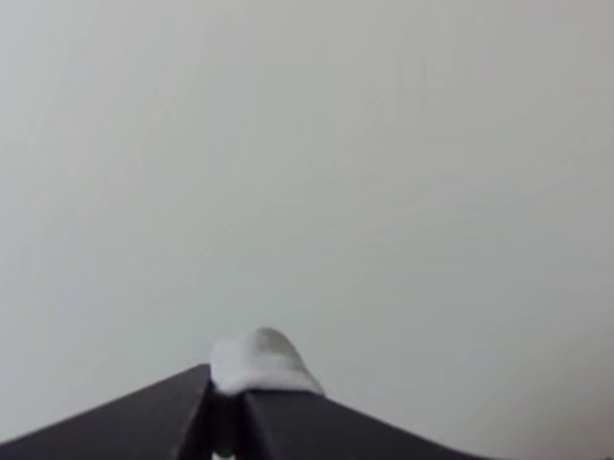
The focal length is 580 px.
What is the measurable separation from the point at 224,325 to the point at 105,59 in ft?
0.621

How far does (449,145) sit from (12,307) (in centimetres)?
31.2

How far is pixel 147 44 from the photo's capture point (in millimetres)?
343

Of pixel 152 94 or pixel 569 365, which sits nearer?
pixel 152 94

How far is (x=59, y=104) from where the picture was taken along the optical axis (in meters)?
0.338

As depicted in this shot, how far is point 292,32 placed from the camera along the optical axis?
356mm

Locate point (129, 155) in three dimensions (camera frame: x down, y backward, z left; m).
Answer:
(-0.047, -0.347, 0.111)

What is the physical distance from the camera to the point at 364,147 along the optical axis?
36.8 cm

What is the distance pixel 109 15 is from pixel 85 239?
147 mm

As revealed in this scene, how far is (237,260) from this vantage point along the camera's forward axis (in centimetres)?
36.2

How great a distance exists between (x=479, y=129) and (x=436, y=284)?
109 mm

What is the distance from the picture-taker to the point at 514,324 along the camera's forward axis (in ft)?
1.292

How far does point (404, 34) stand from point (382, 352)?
0.702 ft

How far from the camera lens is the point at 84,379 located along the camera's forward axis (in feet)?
1.157

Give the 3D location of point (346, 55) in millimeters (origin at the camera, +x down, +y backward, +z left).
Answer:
(-113, -362, -27)

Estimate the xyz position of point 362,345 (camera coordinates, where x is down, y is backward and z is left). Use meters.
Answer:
(0.077, -0.378, -0.038)

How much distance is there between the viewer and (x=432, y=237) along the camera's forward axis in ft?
1.243

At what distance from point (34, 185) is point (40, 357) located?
116 mm

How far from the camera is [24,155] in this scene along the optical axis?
33.7cm
